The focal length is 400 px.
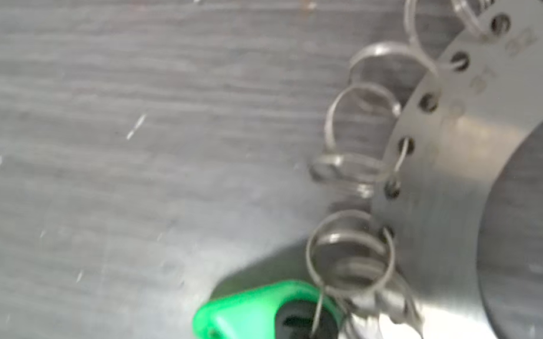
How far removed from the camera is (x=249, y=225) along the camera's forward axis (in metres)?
0.122

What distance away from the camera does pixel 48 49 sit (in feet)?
0.433

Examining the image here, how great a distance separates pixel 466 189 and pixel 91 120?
11.4 centimetres

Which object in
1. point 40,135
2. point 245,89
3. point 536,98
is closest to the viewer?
point 536,98

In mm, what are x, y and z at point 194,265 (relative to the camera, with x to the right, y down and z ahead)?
(-24, 27, 132)

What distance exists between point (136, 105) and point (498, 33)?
0.341ft

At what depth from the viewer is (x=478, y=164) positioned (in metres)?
0.096

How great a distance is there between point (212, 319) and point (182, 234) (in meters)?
0.026

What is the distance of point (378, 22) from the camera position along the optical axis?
3.78 inches

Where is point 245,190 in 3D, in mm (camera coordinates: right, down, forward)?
(-7, 5, 120)

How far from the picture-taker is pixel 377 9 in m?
0.095

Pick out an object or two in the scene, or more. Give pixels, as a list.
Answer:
- keyring (443, 195)

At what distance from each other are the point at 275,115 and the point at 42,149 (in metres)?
0.084

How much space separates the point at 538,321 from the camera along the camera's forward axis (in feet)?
0.330

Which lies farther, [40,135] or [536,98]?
[40,135]

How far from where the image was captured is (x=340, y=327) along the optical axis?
0.381 ft

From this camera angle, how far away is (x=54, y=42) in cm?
13.0

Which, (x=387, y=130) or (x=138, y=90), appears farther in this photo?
(x=138, y=90)
